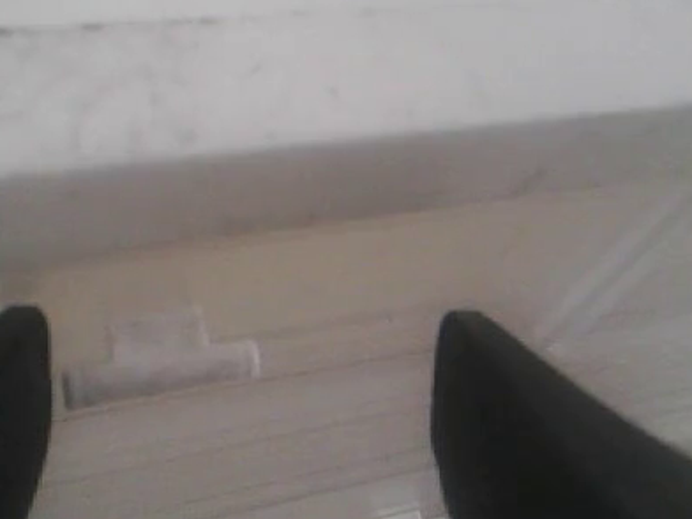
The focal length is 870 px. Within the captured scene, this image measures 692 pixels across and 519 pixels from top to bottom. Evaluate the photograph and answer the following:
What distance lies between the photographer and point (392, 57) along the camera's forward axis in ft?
0.30

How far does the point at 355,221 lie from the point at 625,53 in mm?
38

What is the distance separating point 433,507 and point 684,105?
206mm

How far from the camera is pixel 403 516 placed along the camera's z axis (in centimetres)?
28.6

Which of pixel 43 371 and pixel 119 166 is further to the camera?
pixel 43 371

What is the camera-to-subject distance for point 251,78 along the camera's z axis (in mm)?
85

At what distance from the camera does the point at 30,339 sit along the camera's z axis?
0.342ft

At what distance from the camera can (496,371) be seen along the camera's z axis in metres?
0.10

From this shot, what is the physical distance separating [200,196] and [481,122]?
0.03m

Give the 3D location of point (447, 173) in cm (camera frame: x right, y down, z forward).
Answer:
(1.1, -1.0, 9.9)

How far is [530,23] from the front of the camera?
0.333ft

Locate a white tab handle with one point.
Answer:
(159, 362)

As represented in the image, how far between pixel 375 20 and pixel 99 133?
0.03 metres

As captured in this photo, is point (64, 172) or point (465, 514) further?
point (465, 514)

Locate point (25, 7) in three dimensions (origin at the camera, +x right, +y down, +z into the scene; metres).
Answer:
(-0.034, -0.027, 0.089)

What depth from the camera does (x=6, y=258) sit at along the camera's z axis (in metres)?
0.09

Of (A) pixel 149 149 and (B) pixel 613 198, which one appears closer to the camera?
(A) pixel 149 149

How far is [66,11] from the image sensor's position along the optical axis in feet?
0.30
